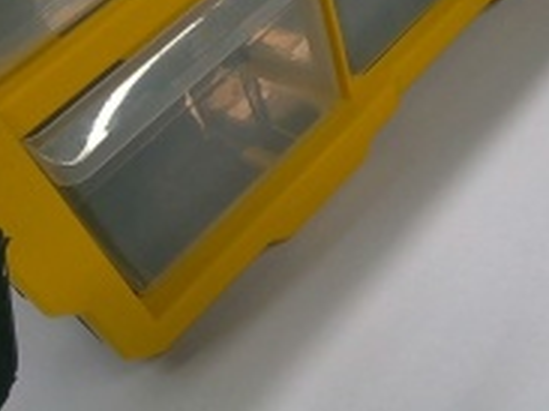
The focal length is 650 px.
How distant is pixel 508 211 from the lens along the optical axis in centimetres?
24.4

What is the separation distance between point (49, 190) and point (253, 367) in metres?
0.10

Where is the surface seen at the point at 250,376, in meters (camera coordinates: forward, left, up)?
(0.225, 0.009, -0.060)

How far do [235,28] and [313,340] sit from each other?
10.9cm

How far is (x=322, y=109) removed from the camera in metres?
0.26

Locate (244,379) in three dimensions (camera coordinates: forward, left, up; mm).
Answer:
(226, 11, -61)

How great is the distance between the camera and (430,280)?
9.20 inches

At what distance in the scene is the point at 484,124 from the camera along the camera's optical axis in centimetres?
27.5

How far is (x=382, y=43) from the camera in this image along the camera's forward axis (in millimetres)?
279

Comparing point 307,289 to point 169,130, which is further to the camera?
point 307,289

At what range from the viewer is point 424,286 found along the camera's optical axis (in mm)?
232

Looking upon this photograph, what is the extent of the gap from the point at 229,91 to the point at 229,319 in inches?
3.32

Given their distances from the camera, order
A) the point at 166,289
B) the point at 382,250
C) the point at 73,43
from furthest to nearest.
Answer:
the point at 382,250 → the point at 166,289 → the point at 73,43

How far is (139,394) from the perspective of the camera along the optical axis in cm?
23.2

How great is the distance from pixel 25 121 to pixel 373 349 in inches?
5.24

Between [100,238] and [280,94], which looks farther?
[280,94]

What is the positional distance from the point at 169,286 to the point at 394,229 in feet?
0.29

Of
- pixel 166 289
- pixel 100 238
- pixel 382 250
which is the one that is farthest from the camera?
pixel 382 250

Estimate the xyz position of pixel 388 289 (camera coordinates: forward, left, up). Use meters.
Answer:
(0.235, -0.040, -0.030)

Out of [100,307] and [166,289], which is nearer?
[100,307]

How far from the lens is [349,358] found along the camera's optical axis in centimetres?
22.1

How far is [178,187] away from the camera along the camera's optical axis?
22.0 cm

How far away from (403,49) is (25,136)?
0.570 ft
